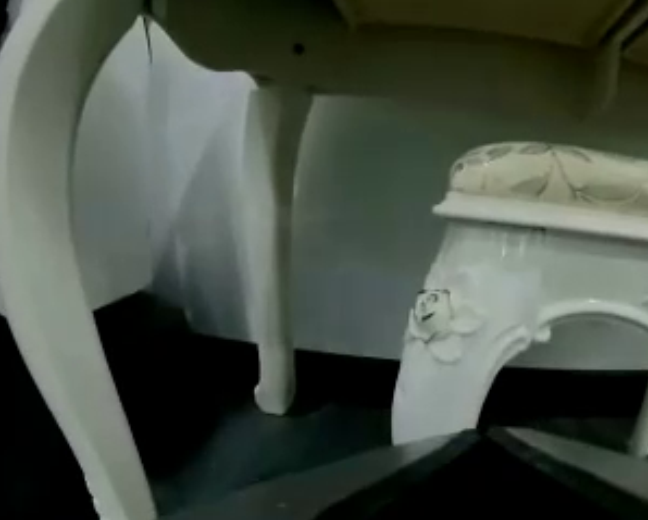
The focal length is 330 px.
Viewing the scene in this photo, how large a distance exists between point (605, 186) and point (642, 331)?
0.276 feet

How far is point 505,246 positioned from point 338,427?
507 millimetres

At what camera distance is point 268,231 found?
1.655ft

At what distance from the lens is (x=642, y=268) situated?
0.348 feet

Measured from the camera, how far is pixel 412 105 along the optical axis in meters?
0.464

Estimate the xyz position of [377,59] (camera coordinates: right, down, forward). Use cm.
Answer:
(5.2, -26.3, 40.2)

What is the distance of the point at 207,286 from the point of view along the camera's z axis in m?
0.698

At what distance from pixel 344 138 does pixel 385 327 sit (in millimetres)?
319

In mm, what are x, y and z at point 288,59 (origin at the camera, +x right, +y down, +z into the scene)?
(-64, -261, 427)

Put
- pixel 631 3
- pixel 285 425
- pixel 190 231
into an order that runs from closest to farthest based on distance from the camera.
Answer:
pixel 631 3 < pixel 285 425 < pixel 190 231

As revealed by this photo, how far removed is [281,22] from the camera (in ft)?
1.313

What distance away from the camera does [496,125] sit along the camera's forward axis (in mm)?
419

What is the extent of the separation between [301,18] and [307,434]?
618mm

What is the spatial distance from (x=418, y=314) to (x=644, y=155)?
51.3 cm

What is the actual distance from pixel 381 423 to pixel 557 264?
0.499m

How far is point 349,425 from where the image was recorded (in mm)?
542

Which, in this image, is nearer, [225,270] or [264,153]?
[264,153]

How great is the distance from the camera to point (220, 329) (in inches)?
27.85

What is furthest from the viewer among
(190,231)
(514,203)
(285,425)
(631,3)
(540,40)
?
(190,231)

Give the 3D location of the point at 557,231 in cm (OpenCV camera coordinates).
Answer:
(10.1, -1.4, 11.9)

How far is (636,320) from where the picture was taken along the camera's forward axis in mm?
111

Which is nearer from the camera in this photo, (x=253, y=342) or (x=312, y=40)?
(x=312, y=40)

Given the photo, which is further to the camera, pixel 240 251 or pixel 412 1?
pixel 240 251
